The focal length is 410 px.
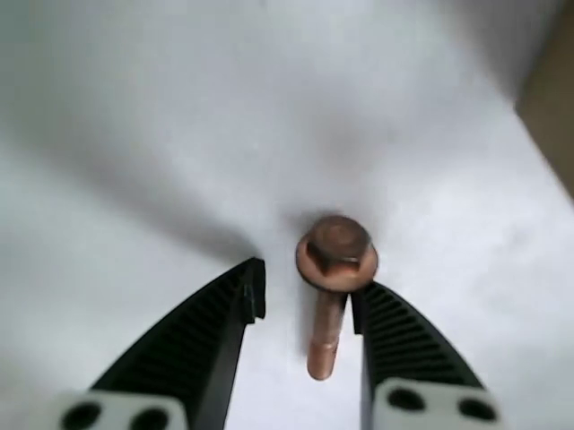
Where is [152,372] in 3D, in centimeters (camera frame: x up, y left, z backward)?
(-3.4, 2.7, -8.6)

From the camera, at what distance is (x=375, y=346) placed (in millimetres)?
88

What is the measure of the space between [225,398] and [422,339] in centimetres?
4.9

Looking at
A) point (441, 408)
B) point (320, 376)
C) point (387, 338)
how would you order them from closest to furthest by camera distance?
point (441, 408), point (387, 338), point (320, 376)

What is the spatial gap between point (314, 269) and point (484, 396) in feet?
0.169

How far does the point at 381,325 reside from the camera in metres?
0.094

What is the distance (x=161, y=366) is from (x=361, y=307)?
50 millimetres

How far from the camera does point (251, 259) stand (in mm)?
135

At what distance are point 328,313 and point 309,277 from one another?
0.020 metres

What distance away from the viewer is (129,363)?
8.8 centimetres

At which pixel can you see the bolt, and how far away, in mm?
(334, 287), 113 mm

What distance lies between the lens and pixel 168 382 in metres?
0.084

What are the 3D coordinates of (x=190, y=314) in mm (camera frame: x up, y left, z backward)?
(-27, 23, -103)

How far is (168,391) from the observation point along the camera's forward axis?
0.082 m

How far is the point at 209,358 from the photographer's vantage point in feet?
0.300

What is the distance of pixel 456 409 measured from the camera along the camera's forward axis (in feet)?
0.226

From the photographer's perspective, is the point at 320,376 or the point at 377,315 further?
the point at 320,376

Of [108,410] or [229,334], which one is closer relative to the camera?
[108,410]

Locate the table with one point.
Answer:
(134, 135)
